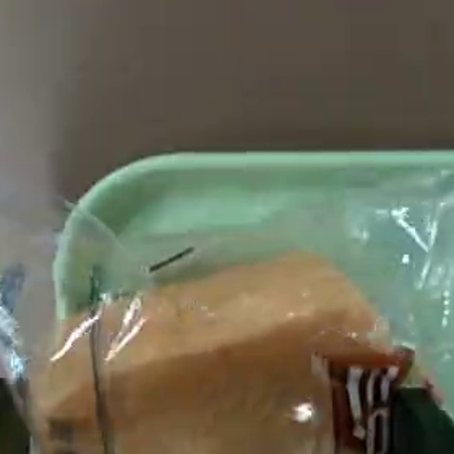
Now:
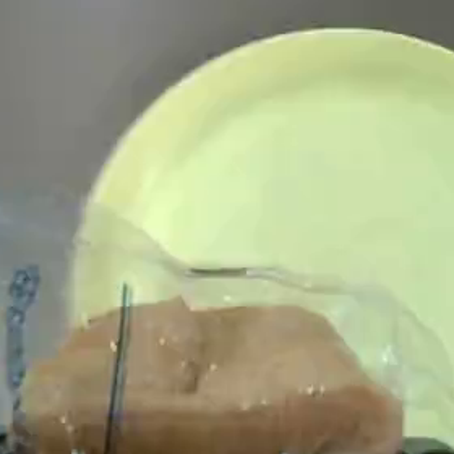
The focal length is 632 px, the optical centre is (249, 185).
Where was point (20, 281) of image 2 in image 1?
moved
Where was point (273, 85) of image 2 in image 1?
out of view
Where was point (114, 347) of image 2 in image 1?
moved
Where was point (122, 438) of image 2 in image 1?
moved
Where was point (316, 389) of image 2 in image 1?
moved
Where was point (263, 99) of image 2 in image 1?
out of view
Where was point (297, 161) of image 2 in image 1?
out of view
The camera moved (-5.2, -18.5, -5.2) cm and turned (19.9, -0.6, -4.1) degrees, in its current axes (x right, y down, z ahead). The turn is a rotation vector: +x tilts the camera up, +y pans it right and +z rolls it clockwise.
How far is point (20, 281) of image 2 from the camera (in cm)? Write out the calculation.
Match in image 1: it moved, so can't triangulate
Estimated depth ≈ 20.8 cm
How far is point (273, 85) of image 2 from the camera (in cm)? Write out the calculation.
Match in image 1: out of view, so can't triangulate
Estimated depth ≈ 23.1 cm
